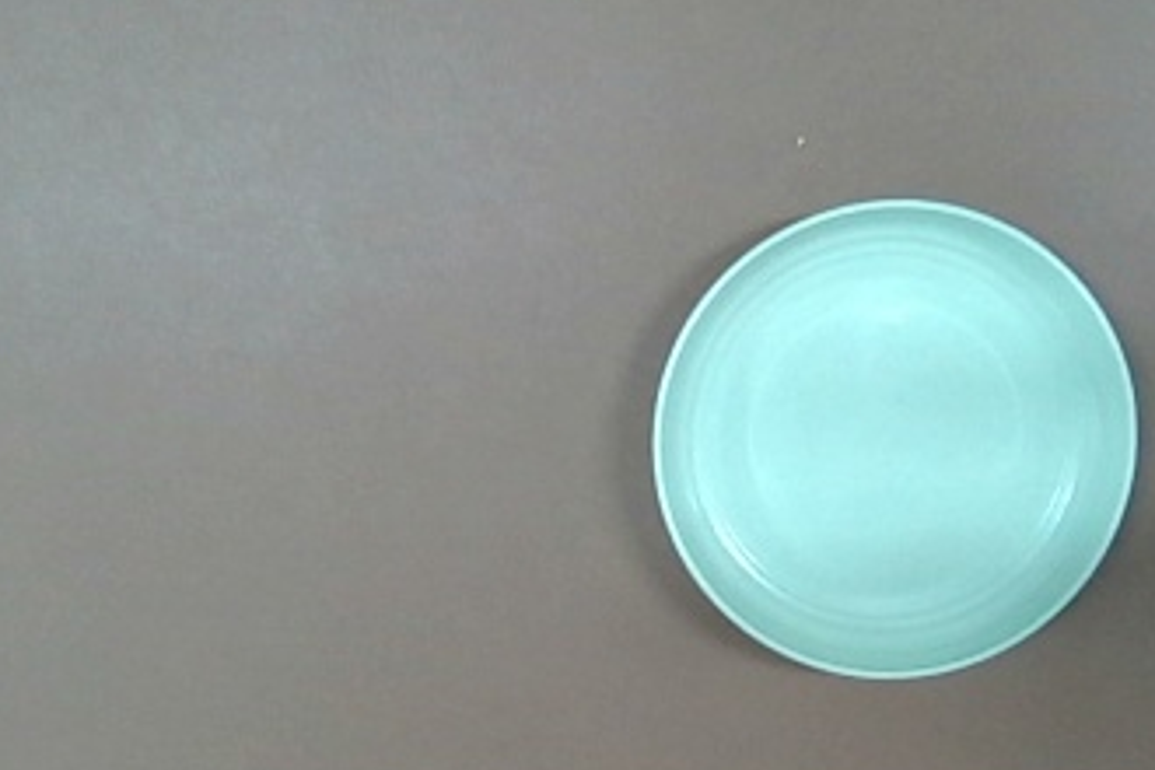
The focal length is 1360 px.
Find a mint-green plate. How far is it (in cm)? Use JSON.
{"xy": [897, 393], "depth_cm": 53.5}
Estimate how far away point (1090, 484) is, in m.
0.53
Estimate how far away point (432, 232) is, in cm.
53.5
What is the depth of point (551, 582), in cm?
55.4
